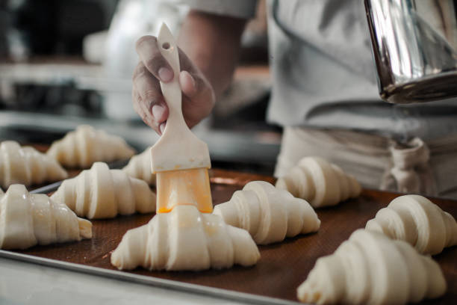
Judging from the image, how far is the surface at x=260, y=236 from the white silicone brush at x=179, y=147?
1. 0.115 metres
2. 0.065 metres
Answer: 1.
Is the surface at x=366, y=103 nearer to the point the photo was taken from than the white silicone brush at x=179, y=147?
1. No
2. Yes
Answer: 1.
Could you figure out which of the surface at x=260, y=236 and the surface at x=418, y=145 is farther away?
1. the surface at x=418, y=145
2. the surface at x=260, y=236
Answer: 1.
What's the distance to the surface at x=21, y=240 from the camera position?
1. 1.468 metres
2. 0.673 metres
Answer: 2.
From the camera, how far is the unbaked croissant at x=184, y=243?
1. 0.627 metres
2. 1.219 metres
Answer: 1.
